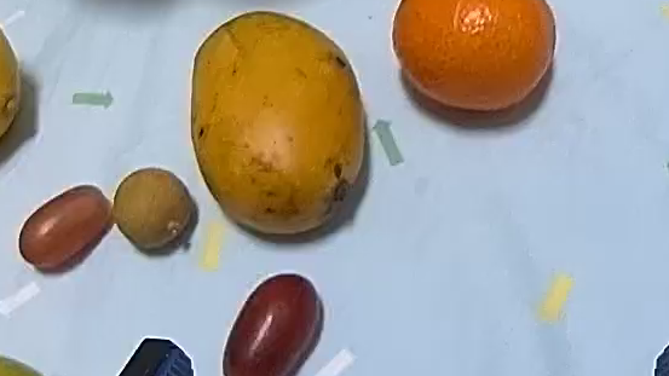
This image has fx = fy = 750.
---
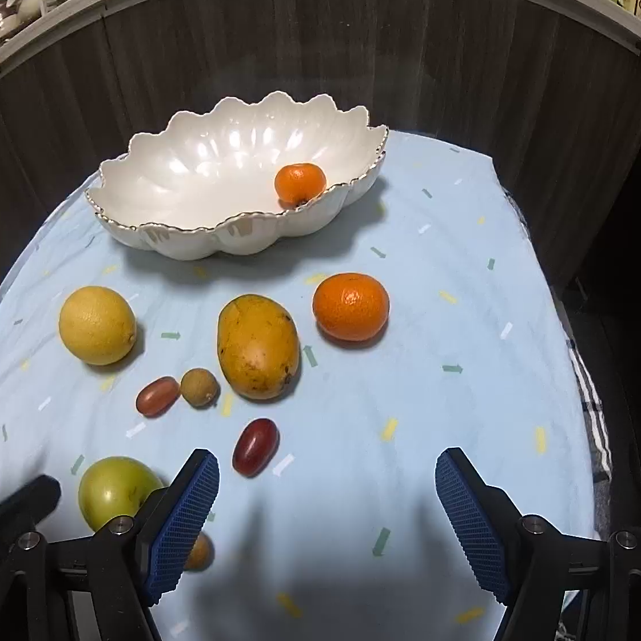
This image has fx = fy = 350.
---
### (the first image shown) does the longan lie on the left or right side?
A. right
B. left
B. left

